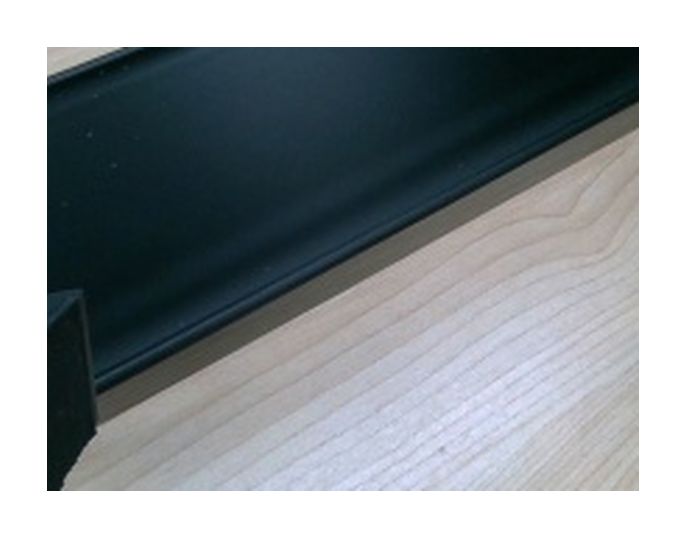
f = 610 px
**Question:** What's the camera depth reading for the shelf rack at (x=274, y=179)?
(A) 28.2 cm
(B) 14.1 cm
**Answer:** (A) 28.2 cm

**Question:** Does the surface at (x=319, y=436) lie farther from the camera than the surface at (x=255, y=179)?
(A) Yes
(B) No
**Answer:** (B) No

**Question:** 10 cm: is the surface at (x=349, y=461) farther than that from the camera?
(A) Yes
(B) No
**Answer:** (A) Yes

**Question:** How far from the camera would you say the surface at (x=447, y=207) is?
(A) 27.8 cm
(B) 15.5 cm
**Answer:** (A) 27.8 cm

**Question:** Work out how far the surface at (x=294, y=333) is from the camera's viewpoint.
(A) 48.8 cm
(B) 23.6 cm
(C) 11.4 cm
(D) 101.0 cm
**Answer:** (B) 23.6 cm

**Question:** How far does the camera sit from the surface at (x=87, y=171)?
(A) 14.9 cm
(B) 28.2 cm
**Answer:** (B) 28.2 cm

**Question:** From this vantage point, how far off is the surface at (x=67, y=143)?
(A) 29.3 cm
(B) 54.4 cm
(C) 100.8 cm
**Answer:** (A) 29.3 cm

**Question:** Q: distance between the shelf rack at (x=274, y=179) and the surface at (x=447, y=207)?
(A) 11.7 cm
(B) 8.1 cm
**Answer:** (B) 8.1 cm

